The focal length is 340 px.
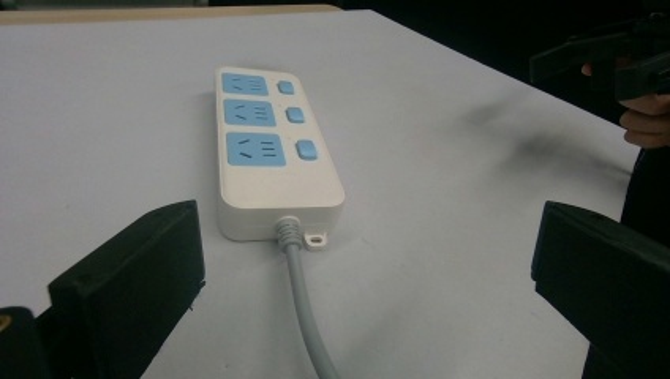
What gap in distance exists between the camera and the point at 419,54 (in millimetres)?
520

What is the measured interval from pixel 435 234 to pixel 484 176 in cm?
10.7

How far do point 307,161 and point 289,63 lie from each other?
0.696 feet

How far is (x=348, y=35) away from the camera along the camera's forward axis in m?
0.503

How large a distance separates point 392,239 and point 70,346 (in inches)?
7.41

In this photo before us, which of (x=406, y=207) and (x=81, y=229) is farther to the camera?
(x=406, y=207)

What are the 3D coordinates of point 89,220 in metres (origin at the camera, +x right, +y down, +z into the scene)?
(-0.132, 0.016, 0.183)

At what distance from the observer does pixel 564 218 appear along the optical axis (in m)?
0.077

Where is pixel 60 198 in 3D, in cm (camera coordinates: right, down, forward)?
(-15.2, 0.5, 18.9)

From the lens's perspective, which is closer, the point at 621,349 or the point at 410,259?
the point at 621,349

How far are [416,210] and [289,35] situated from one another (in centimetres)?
31.7

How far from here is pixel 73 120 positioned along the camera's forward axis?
23.8 cm

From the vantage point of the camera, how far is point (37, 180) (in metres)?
0.194

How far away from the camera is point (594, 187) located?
1.128 feet

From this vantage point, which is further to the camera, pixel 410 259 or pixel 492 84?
pixel 492 84

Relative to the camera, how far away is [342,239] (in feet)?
0.703

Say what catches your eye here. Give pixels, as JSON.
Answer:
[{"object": "grey round cable", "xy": [305, 315]}]

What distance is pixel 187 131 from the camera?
25.7 cm
